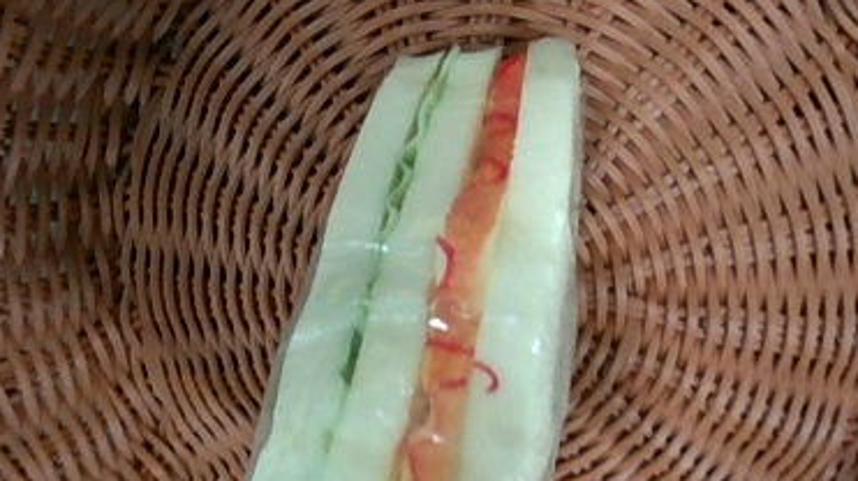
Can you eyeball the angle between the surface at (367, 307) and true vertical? about 42 degrees
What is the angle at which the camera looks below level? about 74 degrees
